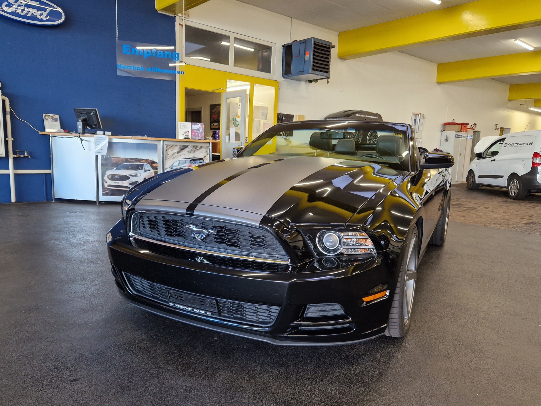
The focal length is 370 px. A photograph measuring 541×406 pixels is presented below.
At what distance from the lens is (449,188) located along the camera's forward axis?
3.83 metres

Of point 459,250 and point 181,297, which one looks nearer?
point 181,297

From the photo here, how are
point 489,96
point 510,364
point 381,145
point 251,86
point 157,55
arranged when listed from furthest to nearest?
point 489,96 → point 251,86 → point 157,55 → point 381,145 → point 510,364

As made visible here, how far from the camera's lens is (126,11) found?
642cm

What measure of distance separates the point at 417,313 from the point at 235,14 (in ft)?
24.2

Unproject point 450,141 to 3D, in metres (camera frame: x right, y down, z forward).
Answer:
(6.30, -2.14, 13.09)

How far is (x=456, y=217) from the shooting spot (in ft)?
19.2

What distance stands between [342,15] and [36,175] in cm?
703

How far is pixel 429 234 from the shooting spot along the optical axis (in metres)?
2.74

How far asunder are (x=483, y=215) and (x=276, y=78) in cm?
523

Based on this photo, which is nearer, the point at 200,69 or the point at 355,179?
the point at 355,179

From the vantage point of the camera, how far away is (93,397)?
1372 mm

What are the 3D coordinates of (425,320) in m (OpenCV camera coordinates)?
(0.88, 0.67, 2.13)

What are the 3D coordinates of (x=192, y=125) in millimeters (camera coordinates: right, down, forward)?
(-1389, -1386, 6698)

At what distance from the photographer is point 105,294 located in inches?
91.9

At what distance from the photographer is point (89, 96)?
20.5 feet

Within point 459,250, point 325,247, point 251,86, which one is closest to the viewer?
point 325,247

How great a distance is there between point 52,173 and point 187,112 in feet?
28.9

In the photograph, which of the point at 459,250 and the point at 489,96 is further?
the point at 489,96

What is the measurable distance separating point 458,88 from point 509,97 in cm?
491

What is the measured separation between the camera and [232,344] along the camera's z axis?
1778 mm

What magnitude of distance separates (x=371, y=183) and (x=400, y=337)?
2.53 feet

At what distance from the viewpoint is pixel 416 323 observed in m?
2.09
